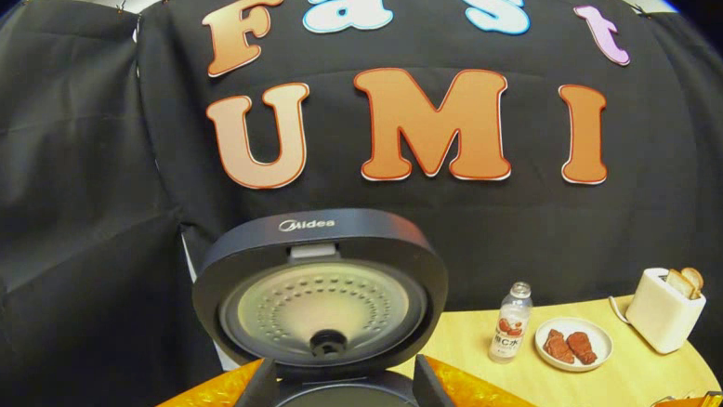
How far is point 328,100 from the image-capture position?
70.5 centimetres

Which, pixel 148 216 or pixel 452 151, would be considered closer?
pixel 452 151

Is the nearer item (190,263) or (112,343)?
(112,343)

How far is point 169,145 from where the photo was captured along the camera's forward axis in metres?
0.85

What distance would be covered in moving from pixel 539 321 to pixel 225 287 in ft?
2.46

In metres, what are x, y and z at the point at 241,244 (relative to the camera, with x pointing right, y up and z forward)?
(-0.087, -0.032, 0.200)

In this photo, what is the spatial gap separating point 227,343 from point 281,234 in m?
0.17

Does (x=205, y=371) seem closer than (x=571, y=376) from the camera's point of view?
No

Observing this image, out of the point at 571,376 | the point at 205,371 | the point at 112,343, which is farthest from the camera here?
the point at 205,371

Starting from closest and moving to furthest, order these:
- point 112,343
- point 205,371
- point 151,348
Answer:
point 112,343, point 151,348, point 205,371

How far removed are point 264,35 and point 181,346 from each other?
46.85 inches

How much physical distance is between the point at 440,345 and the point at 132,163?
3.478 feet

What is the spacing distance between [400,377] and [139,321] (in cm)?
79.0

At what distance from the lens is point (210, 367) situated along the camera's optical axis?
3.071 ft

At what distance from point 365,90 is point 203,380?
4.227 ft

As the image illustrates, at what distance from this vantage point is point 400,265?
218 millimetres

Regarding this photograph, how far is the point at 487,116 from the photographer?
610mm

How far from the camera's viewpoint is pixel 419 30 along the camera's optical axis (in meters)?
0.60

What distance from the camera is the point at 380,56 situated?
2.103ft

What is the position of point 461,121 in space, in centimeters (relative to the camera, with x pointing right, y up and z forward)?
(22.6, 21.7, 62.8)

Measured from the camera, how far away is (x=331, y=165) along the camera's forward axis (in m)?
0.75

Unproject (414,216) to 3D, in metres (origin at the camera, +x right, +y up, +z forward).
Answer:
(0.132, -0.033, 0.722)

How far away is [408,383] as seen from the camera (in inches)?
12.34
